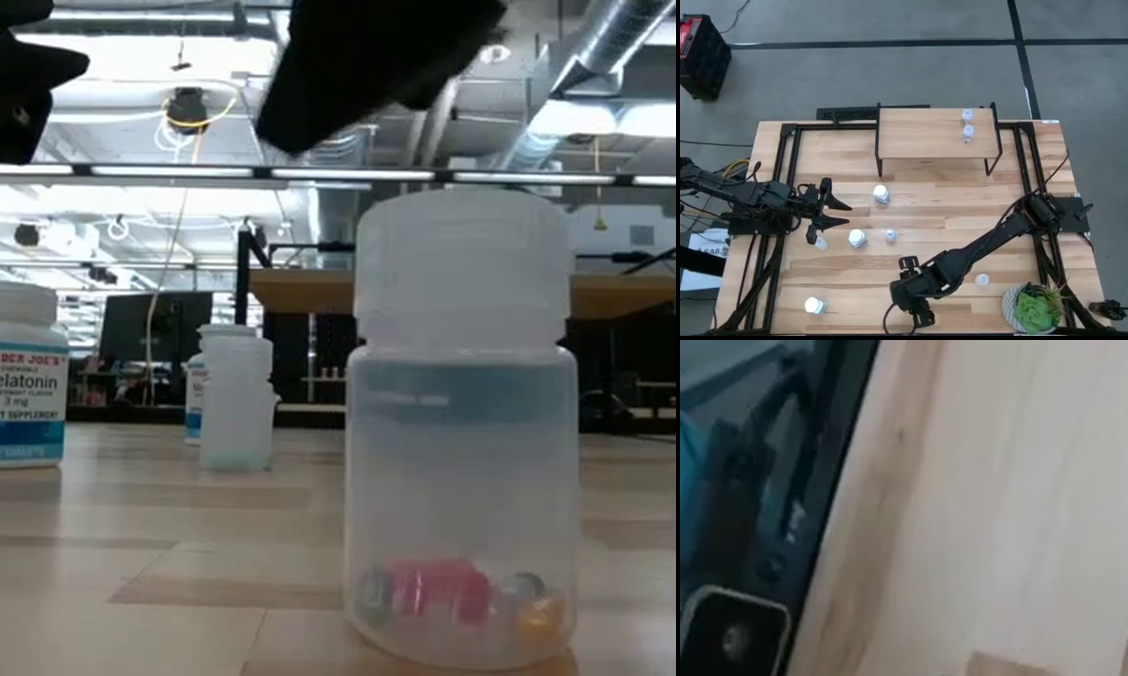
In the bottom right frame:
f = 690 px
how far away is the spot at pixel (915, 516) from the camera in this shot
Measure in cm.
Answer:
Depth: 21.3 centimeters.
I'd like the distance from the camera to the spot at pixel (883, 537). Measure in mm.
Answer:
Roughly 215 millimeters.
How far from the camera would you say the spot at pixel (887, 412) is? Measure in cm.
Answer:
Roughly 22.4 centimeters from the viewpoint.
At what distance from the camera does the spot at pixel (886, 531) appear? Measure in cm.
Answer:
Close to 21.5 centimeters.
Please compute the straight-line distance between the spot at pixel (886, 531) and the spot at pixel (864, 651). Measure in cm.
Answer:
About 3.7 centimeters, straight-line.
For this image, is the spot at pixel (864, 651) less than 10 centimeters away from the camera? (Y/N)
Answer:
N
